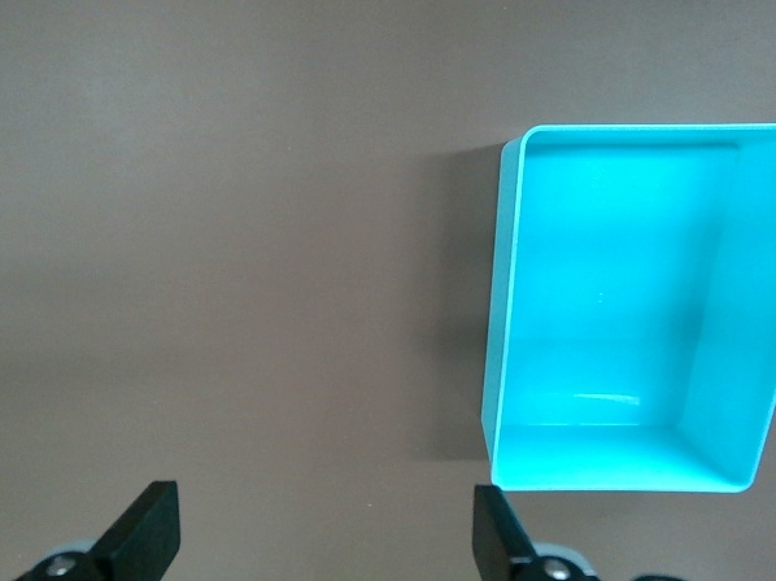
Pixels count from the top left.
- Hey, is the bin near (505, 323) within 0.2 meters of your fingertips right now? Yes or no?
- no
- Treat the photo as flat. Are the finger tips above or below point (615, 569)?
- above
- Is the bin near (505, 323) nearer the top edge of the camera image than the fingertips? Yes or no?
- yes
